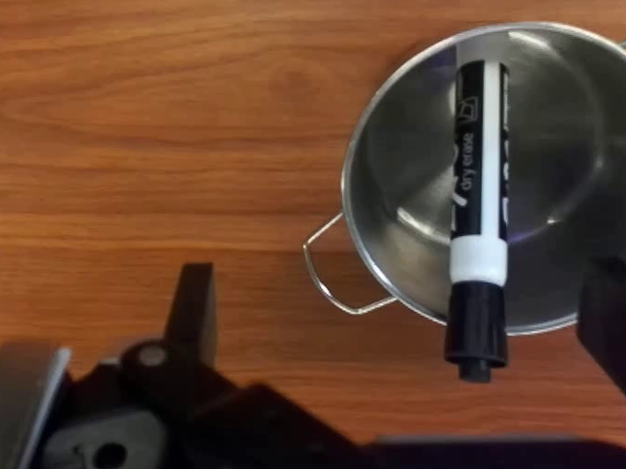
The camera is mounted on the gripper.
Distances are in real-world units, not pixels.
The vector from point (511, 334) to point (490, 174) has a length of 52 mm.
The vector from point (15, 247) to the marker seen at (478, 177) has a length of 216 mm.
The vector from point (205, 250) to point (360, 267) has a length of 69 mm.
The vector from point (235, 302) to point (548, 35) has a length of 171 mm.
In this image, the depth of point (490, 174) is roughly 223 mm.
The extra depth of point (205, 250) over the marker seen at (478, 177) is 78 mm.
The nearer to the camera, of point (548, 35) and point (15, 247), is point (548, 35).
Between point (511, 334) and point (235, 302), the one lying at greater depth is point (235, 302).
